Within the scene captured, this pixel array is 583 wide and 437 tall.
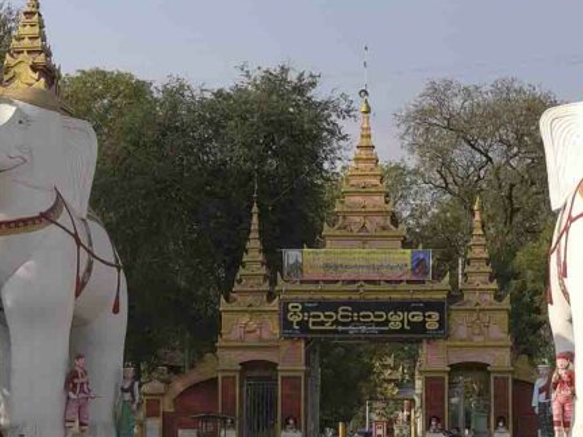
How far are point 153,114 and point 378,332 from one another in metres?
9.15

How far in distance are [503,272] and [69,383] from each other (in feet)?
58.8

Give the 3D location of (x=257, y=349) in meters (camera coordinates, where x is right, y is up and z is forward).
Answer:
(-0.66, -2.55, 26.96)

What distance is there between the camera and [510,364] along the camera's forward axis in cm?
2662

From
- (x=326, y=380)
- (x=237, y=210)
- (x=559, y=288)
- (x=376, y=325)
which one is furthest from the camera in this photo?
(x=326, y=380)

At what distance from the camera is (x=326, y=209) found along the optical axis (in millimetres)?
34085

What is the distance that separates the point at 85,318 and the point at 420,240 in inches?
756

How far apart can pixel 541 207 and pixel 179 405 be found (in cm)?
1570

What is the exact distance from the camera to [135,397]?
91.1ft

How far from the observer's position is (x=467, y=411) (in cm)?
4151

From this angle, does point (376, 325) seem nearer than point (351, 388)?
Yes

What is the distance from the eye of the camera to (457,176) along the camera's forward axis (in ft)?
134

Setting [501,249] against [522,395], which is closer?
[522,395]

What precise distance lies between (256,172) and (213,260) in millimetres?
2632

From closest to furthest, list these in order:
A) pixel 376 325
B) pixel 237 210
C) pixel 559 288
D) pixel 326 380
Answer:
pixel 559 288
pixel 376 325
pixel 237 210
pixel 326 380

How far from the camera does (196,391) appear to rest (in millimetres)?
27416

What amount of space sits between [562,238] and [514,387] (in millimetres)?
8610

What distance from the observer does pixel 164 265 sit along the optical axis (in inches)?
1254

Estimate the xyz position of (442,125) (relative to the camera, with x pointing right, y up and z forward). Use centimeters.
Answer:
(443, 272, 4074)

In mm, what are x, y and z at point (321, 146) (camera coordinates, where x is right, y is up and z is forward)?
(715, 1711, 33417)

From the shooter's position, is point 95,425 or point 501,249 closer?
point 95,425

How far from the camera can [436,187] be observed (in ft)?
135

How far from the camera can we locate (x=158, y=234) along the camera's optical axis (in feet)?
105
